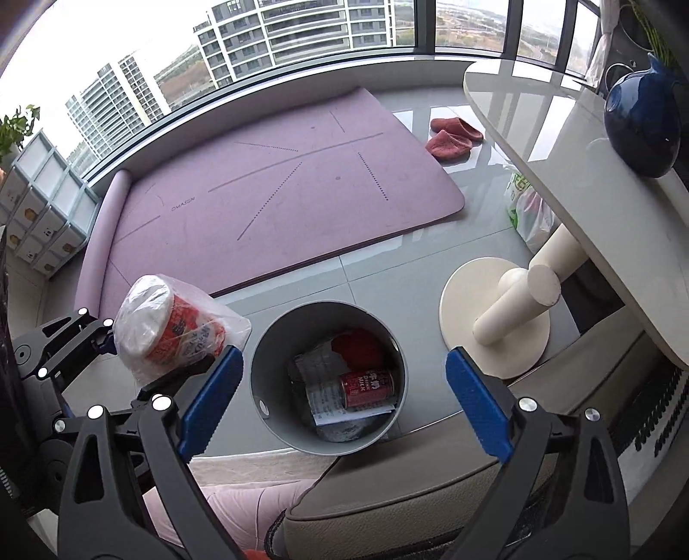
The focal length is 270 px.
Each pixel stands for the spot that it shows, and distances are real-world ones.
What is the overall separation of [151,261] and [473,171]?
127.7cm

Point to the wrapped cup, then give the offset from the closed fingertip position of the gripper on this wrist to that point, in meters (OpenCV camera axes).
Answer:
(168,332), offset (-0.089, -0.009, -0.019)

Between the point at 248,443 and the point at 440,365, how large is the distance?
0.516 metres

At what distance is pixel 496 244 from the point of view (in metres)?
0.707

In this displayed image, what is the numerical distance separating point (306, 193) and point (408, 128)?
1.935 feet

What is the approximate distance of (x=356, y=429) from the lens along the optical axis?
42.5cm

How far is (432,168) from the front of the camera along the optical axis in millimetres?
847

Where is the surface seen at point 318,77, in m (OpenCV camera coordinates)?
(-0.131, -1.043, 1.087)

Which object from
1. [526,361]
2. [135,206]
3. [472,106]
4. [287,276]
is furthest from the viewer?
[135,206]

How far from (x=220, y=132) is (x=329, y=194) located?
0.874 metres

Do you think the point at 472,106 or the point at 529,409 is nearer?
the point at 529,409

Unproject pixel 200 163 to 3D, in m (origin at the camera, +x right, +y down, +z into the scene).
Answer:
(-0.700, -0.556, 1.068)

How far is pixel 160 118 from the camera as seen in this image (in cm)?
109.9

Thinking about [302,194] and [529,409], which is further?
[302,194]

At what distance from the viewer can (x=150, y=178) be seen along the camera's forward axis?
1.104 m

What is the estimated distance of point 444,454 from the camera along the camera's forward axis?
8.88 inches

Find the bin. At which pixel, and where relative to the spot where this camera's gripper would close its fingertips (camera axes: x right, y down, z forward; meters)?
(267,366), offset (-0.128, 0.112, 0.281)

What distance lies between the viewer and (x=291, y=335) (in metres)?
0.439

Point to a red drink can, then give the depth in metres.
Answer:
(366,388), 0.428 metres

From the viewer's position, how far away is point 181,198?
38.08 inches
